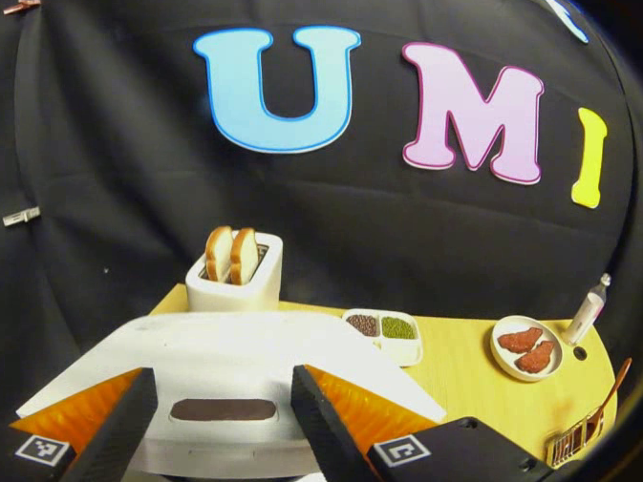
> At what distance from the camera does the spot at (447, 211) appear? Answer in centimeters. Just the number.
61.3
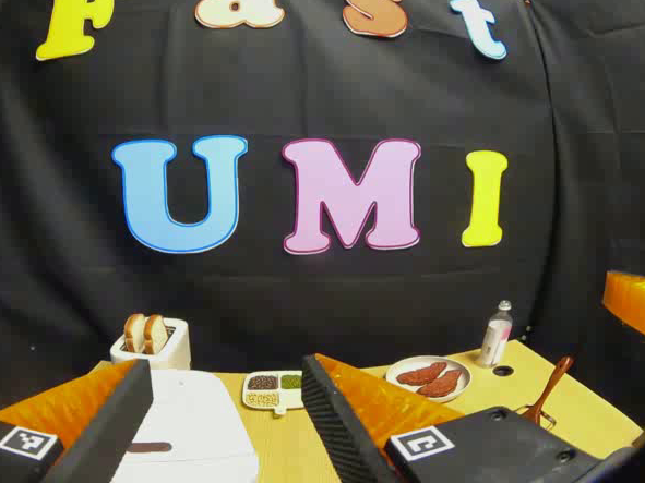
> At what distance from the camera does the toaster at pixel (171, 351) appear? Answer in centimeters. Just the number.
61.7
